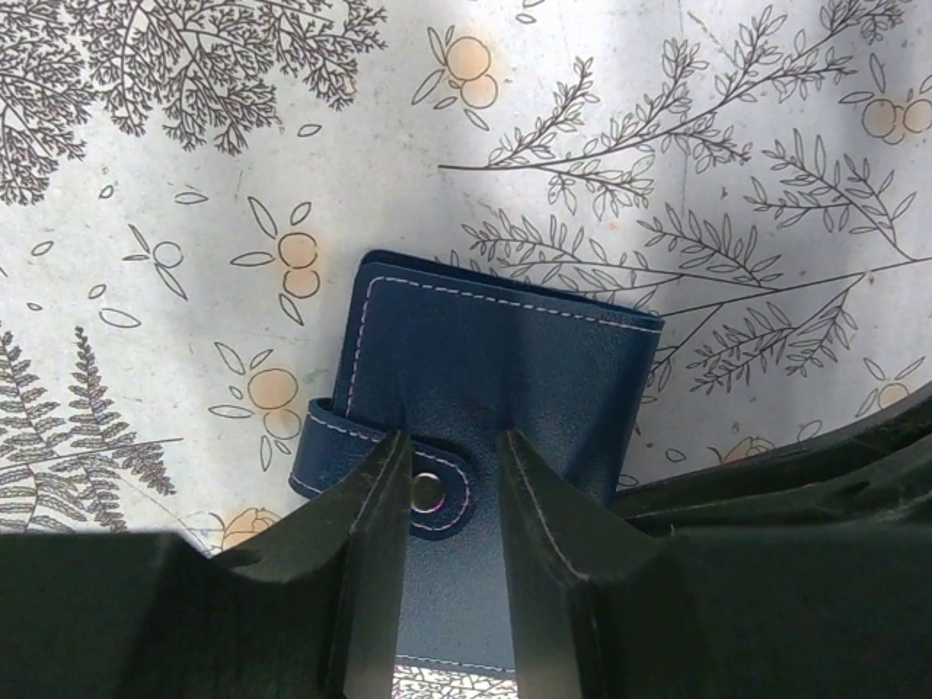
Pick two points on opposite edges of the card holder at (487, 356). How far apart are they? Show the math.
Actual size ≈ 11.0 cm
Edges: (399, 661), (511, 281)
Size in pixels = √((511 - 399)² + (661 - 281)²) = 396 px
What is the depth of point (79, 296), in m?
0.153
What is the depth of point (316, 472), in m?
0.160
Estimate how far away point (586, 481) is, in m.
0.165
